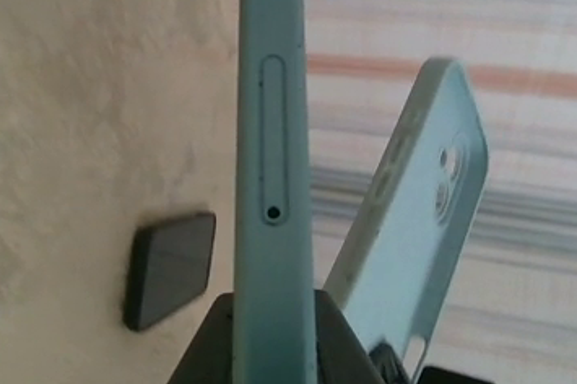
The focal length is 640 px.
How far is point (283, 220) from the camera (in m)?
0.072
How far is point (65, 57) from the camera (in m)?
0.330
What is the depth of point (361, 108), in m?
0.767
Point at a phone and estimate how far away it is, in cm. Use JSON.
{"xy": [168, 272], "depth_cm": 47.0}
